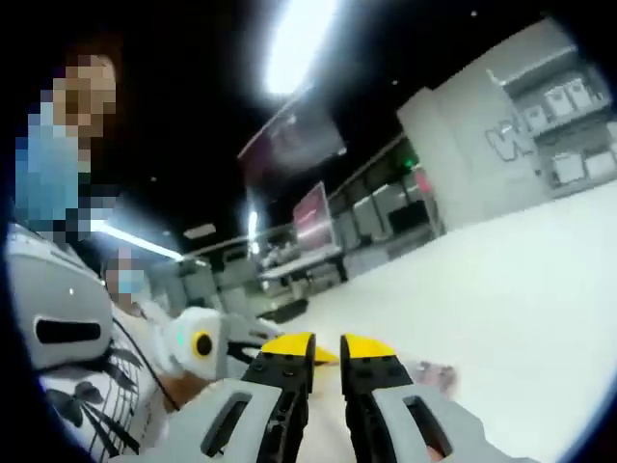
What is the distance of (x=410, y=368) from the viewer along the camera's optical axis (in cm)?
16.6

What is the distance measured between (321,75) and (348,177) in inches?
107.75

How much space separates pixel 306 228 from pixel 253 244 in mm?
3928

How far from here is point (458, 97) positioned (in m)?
1.826

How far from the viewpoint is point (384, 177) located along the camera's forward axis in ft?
12.202

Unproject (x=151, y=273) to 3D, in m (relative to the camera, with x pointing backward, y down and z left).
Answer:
(-3.399, 0.760, 3.881)

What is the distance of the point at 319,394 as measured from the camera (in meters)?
0.171

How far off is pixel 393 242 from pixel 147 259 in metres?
5.025

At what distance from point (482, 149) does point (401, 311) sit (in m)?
2.805

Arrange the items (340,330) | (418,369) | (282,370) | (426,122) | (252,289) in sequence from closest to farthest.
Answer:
(282,370)
(418,369)
(340,330)
(426,122)
(252,289)

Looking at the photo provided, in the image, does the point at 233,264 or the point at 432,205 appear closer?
the point at 432,205

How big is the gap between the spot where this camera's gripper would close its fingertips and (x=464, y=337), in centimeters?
16.5

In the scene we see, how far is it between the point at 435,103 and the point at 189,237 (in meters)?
5.361

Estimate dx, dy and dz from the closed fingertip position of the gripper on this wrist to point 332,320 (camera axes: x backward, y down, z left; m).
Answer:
(-0.274, 0.112, -0.010)

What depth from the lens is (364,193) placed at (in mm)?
4261

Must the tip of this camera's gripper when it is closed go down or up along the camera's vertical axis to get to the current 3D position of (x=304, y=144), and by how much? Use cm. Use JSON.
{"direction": "up", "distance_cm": 42.3}

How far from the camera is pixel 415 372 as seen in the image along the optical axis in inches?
6.13

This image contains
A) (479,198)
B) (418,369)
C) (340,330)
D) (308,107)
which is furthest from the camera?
(479,198)

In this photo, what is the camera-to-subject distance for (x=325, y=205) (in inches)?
28.20

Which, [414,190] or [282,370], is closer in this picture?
[282,370]

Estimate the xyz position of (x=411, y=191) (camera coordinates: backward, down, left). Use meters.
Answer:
(-3.351, -0.874, -1.599)

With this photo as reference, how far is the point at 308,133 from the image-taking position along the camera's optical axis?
69.8 cm

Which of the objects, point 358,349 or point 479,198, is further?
point 479,198

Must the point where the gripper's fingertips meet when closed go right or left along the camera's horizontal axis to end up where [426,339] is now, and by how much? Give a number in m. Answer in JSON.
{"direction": "right", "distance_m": 0.118}

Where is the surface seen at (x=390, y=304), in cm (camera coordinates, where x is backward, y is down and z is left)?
(-37.9, 12.9, -13.8)

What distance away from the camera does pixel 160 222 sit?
3.312 meters

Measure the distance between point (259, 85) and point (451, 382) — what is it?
2.623 meters
